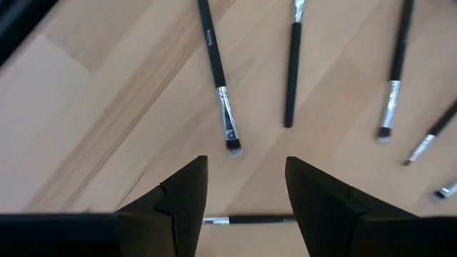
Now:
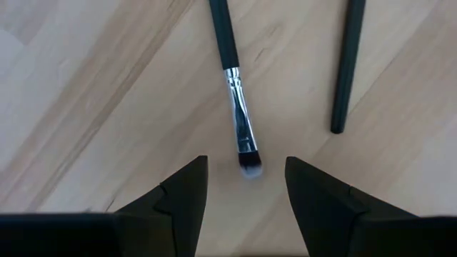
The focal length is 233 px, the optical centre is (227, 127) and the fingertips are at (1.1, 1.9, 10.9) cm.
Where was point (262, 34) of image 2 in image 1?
[239, 67]
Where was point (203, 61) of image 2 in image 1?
[203, 82]
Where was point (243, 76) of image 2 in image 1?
[228, 92]
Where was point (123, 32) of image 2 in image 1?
[154, 64]
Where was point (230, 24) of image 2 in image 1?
[220, 57]
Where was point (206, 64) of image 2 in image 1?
[205, 84]
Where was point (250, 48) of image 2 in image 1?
[232, 75]
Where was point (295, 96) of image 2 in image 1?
[261, 104]
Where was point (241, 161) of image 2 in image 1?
[228, 146]
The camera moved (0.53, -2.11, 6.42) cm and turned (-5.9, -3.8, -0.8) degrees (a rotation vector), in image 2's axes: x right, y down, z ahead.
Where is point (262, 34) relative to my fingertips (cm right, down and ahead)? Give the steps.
Match in image 1: (239, 67)
Lens distortion: small
Corrected for the turn = (239, 67) rotated by (5.9, 3.8, 0.8) degrees = (256, 40)
Parallax in x = 256 - 262 = -6 px, too small to triangulate
Depth ≈ 11.1 cm
Right of the camera = (x - centre x) * depth / focal length = (262 - 227) * 11.1 / 233 = 1.7 cm
Down from the camera = (y - centre y) * depth / focal length = (34 - 127) * 11.1 / 233 = -4.4 cm
Offset = (right, down, depth) - fingertips = (1.7, -4.4, 11.1) - (1.1, 1.9, 10.9) = (0.6, -6.3, 0.2) cm
Would closing now pinch that exact spot? no
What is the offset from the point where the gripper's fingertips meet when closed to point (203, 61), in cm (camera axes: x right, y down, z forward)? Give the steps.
Match in image 1: (203, 82)
Lens distortion: small
Corrected for the turn = (203, 82) rotated by (5.9, 3.8, 0.8) degrees = (219, 57)
Parallax in x = 219 - 203 = 16 px
Pixels from centre = 219 - 227 = -8 px
Depth = (focal length * move right - pixels from centre * move ahead) / parallax = (233 * 0.53 - (-8) * 6.42) / 16 = (123.49 - (-51.36)) / 16 = 174.85 / 16 = 10.9 cm
Right of the camera = (x - centre x) * depth / focal length = (203 - 227) * 10.9 / 233 = -1.1 cm
Down from the camera = (y - centre y) * depth / focal length = (61 - 127) * 10.9 / 233 = -3.1 cm
Offset = (right, down, depth) - fingertips = (-1.1, -3.1, 10.9) - (1.1, 1.9, 10.9) = (-2.2, -5.0, 0.0) cm
Would closing now pinch that exact spot? no
